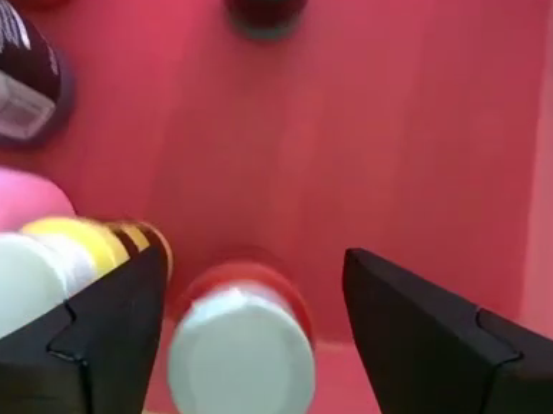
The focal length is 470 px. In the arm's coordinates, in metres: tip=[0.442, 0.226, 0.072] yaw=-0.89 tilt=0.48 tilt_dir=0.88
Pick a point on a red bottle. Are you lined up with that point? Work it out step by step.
Red bottle: pixel (235, 345)
Spot straight below the gripper: (253, 267)
Gap right in the image ≈ -0.002 m
Gap up in the image ≈ -0.012 m
Image right, in the arm's axes = (cos(yaw), sin(yaw)) = (cos(-0.89), sin(-0.89)) = (0.629, -0.777)
Image up, in the arm's axes = (-sin(yaw), cos(yaw)) = (0.777, 0.629)
Move = gap right * image right + gap up * image up = -0.002 * (0.629, -0.777) + (-0.012) * (0.777, 0.629) = (-0.011, -0.006) m
New position = tip + move = (0.442, 0.226) + (-0.011, -0.006) = (0.431, 0.220) m
Distance to move = sqrt((-0.011)^2 + (-0.006)^2) = 0.013 m
Lined up (within 0.02 m)? 0.013 < 0.02, so yes
